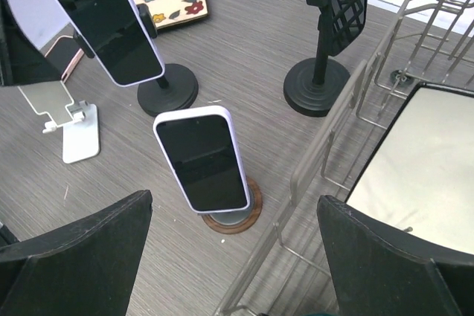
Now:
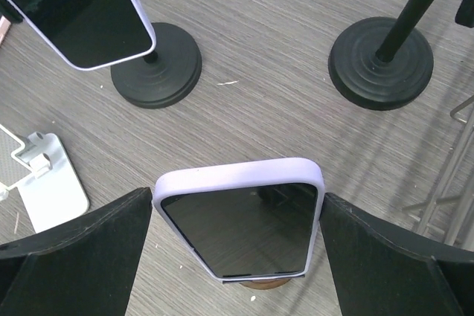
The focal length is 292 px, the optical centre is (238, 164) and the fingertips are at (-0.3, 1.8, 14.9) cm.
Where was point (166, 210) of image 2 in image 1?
[158, 135]
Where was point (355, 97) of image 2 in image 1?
[298, 107]
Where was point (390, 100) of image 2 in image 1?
[321, 109]
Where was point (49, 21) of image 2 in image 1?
[107, 58]
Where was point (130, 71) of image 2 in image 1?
[150, 93]
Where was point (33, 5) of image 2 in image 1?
[99, 47]
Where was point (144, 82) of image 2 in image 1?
[158, 100]
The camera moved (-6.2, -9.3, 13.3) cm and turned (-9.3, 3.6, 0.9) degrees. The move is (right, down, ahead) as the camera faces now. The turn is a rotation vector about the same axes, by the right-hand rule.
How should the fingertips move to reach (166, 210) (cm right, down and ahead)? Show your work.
In image 1: (158, 135)
Lens distortion: small
Corrected for the turn = (158, 135) rotated by (9.3, -3.6, -0.9) degrees = (134, 86)
Parallax in y = 86 - 210 = -124 px
Pixels from centre = 86 - 164 = -78 px
Depth = (focal length * move down - pixels from centre * move ahead) / parallax = (292 * (-9.3) - (-78) * 13.3) / (-124) = (-2715.6 - (-1037.4)) / (-124) = -1678.2 / (-124) = 13.5 cm
Right of the camera = (x - centre x) * depth / focal length = (166 - 238) * 13.5 / 292 = -3.3 cm
Down from the camera = (y - centre y) * depth / focal length = (210 - 164) * 13.5 / 292 = 2.1 cm
From the fingertips = (right, down, depth) - fingertips = (-3.3, 2.1, 13.5) - (-0.3, 1.8, 14.9) = (-3.0, 0.3, -1.4) cm
Would closing now pinch that exact spot? maybe
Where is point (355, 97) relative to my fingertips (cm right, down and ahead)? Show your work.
In image 1: (298, 107)
Lens distortion: small
Corrected for the turn = (298, 107) rotated by (9.3, -3.6, -0.9) degrees = (280, 56)
Parallax in x = 280 - 355 = -75 px
Pixels from centre = 280 - 238 = 42 px
Depth = (focal length * move right - pixels from centre * move ahead) / parallax = (292 * (-6.2) - 42 * 13.3) / (-75) = (-1810.4 - 558.6) / (-75) = -2369 / (-75) = 31.6 cm
Right of the camera ≈ 12.7 cm
Down from the camera ≈ -7.4 cm
From the fingertips = (right, down, depth) - fingertips = (12.7, -7.4, 31.6) - (-0.3, 1.8, 14.9) = (13.0, -9.2, 16.7) cm
Would closing now pinch that exact spot? no
